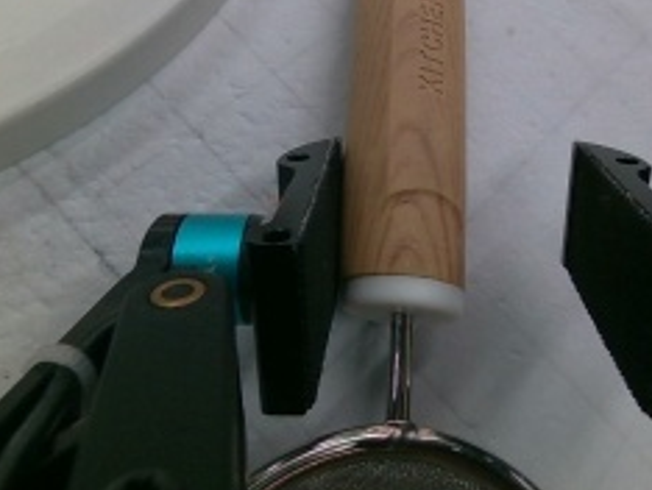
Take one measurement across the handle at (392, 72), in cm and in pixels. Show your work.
Real span ≈ 2.1 cm
Edge pixels: (352, 72), (463, 72)
Apparent span = 463 - 352 = 111 px
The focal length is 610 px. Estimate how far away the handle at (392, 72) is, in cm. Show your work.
Depth = focal length * real span / apparent span = 610 * 2.1 / 111 = 11.5 cm
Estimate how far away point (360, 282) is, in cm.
9.2
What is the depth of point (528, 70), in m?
0.137
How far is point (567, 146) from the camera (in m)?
0.133
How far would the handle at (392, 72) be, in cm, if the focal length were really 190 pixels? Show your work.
Depth = focal length * real span / apparent span = 190 * 2.1 / 111 = 3.6 cm
